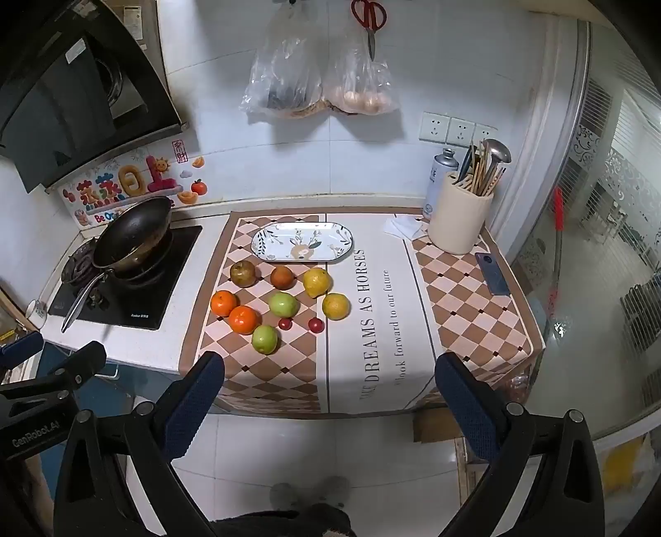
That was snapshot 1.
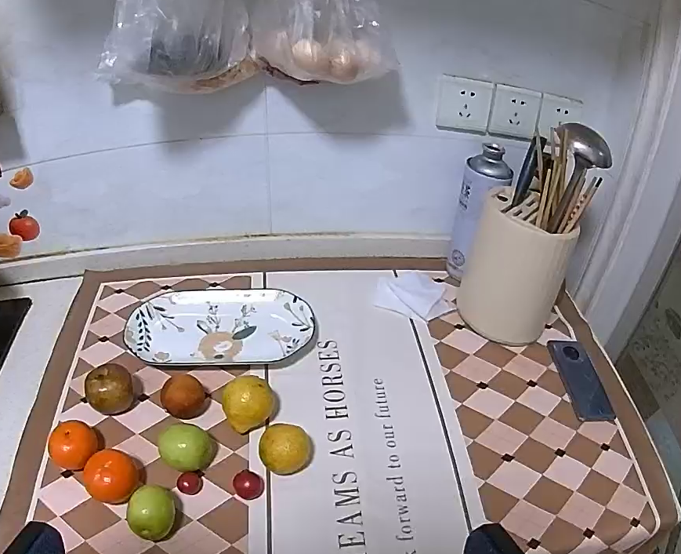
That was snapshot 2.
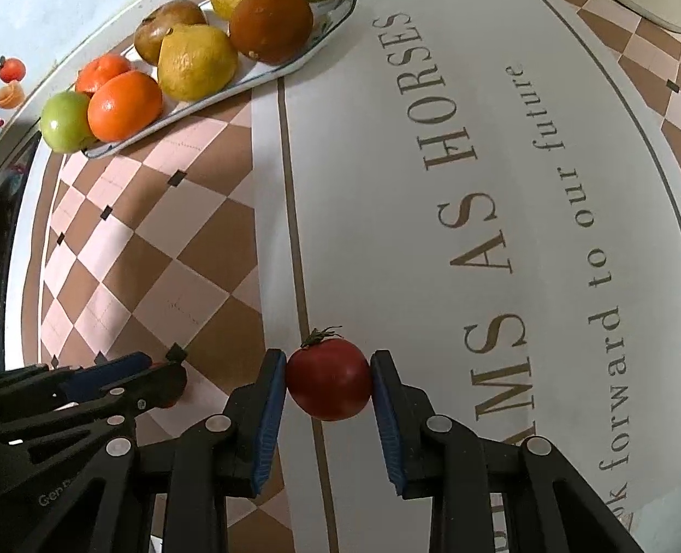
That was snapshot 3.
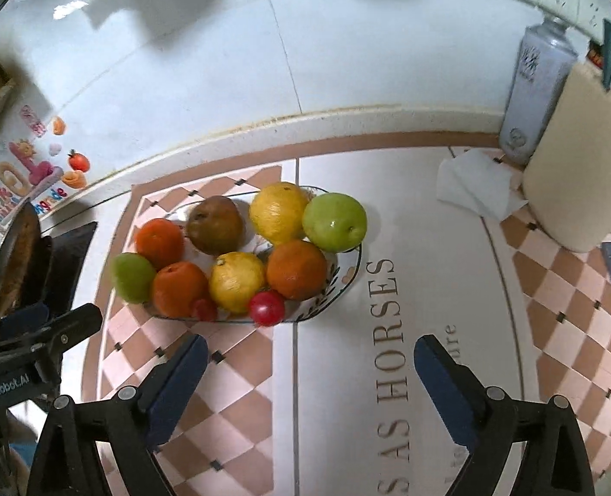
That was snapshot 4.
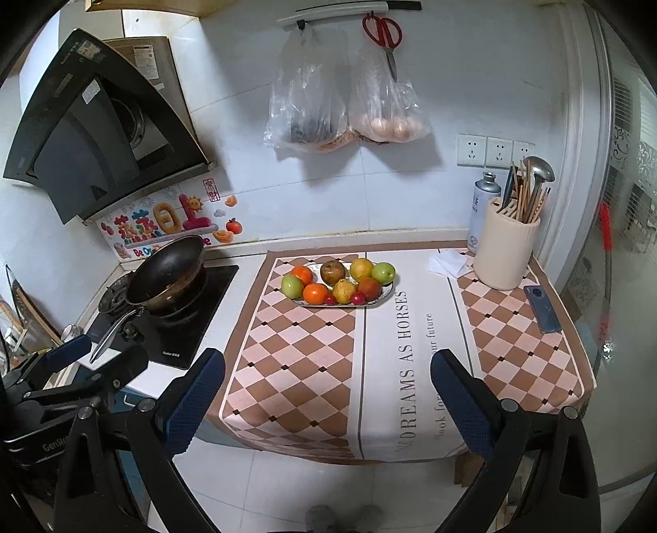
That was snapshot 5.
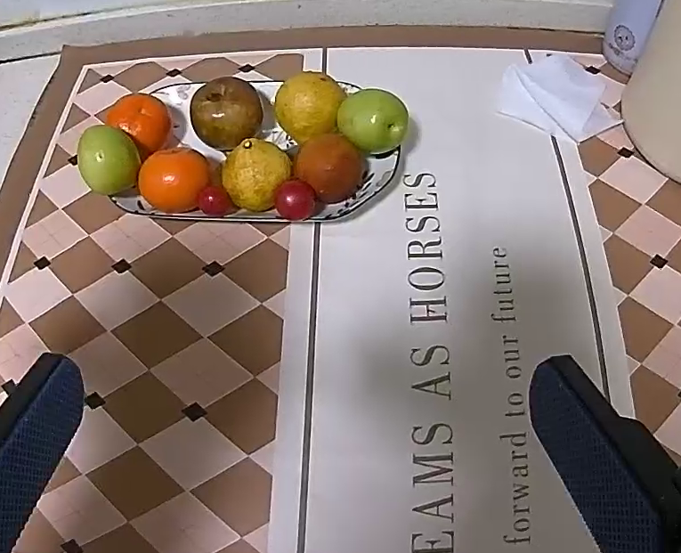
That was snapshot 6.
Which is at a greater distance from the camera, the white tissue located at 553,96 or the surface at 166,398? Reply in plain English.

The white tissue located at 553,96 is farther.

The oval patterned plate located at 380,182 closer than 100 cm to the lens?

yes

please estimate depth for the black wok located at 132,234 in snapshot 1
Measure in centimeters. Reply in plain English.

I'd say 66.4 cm.

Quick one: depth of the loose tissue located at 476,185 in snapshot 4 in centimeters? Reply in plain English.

27.8 cm or so.

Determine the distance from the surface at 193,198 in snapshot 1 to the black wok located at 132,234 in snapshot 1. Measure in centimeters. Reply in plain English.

The distance is about 25.8 cm.

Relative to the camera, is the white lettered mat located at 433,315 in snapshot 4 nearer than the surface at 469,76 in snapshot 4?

yes

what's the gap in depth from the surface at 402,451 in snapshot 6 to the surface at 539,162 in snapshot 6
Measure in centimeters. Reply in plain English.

Approximately 10.8 cm.

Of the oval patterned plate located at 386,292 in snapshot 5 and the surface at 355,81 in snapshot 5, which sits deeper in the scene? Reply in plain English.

the oval patterned plate located at 386,292 in snapshot 5

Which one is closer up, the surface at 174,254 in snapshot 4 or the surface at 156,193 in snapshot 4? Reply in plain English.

The surface at 174,254 in snapshot 4, by the look of it.

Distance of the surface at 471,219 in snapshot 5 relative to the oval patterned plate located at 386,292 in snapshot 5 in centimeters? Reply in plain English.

Best guess: 34.9 cm.

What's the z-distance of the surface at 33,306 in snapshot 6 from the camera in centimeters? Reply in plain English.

Looks like 43.1 cm.

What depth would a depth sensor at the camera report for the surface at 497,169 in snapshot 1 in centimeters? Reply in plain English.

51.2 cm, roughly.

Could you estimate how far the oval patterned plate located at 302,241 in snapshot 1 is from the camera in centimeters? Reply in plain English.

Its depth is about 71.2 cm.

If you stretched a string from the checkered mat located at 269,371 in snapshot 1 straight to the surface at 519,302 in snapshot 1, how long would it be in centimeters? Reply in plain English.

66.4 cm

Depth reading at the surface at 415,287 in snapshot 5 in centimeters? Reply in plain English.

62.7 cm, roughly.

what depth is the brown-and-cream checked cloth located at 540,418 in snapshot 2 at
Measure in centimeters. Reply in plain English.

It's 61.6 cm away.

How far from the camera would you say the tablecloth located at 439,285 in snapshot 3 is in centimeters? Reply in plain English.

Around 15.0 cm.

